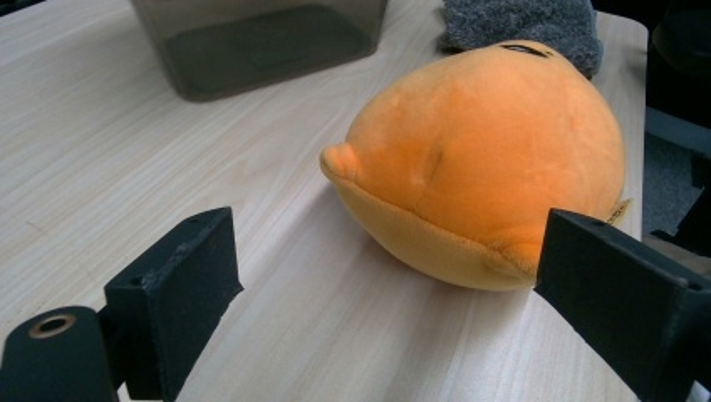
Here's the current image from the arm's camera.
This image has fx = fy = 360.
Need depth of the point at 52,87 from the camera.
About 30.0 centimeters
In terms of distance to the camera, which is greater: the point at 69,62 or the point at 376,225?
The point at 69,62
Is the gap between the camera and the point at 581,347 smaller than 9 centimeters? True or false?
False
